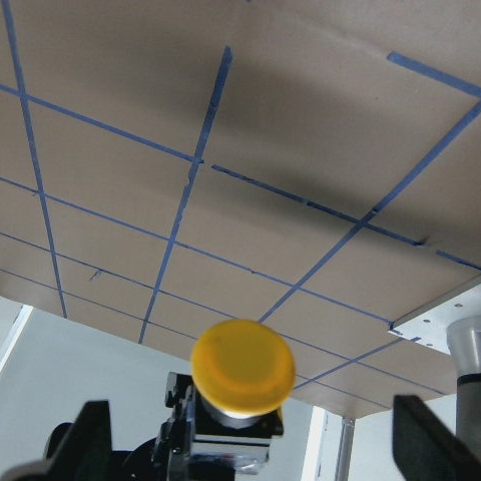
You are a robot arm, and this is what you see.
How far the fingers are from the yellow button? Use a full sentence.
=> The gap between the jaw tips and the yellow button is about 2.1 centimetres.
